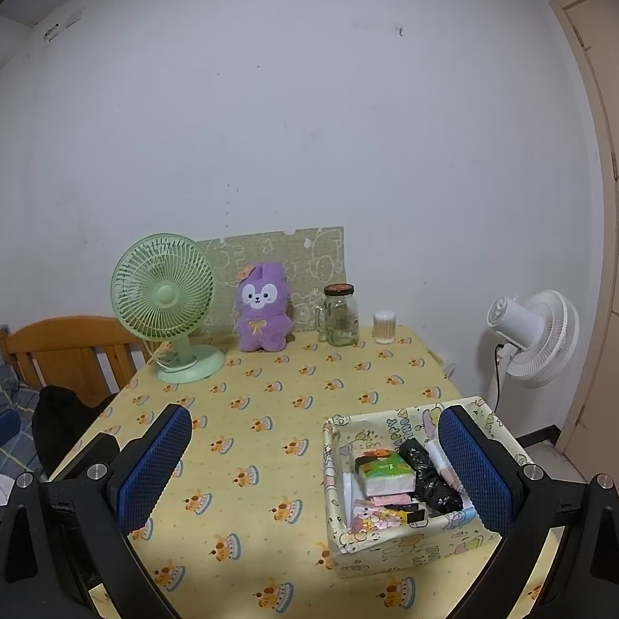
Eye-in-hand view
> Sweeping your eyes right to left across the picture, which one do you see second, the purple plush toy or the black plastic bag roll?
the purple plush toy
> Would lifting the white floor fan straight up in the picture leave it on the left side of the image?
no
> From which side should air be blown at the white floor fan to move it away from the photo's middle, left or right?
left
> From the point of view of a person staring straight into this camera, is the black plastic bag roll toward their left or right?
left
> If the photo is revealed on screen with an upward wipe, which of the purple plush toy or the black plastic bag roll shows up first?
the black plastic bag roll
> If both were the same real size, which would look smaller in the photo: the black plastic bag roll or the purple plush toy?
the purple plush toy
